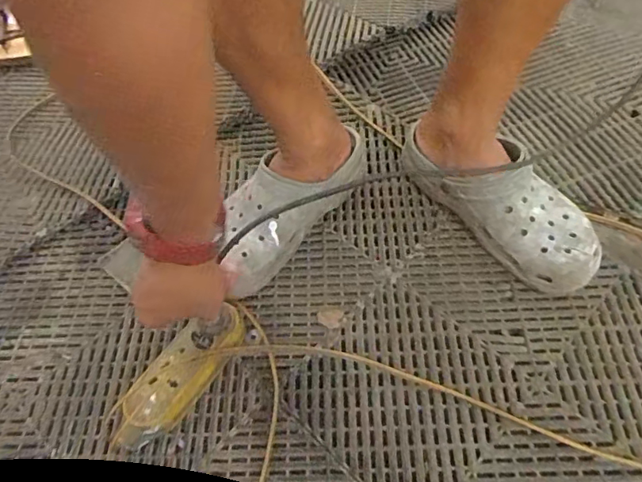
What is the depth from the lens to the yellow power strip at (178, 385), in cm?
55.2
